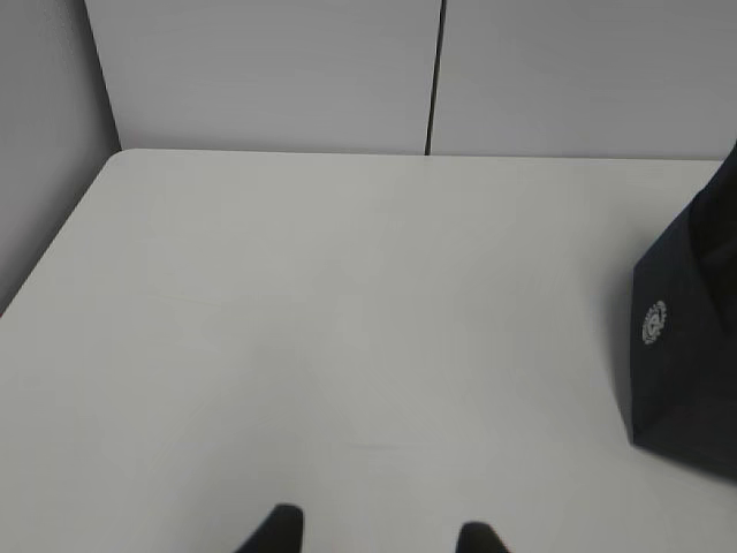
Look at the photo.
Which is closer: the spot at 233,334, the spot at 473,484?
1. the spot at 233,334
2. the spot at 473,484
2
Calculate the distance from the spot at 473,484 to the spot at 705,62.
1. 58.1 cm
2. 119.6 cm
1
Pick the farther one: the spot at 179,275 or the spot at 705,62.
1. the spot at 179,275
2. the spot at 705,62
2
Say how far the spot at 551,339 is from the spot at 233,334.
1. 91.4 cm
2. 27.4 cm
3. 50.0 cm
2
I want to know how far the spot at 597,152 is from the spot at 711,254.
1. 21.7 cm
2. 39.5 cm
2
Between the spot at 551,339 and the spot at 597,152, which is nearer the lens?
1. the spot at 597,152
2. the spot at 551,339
2
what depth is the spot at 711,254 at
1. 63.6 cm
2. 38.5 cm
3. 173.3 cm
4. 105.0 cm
2
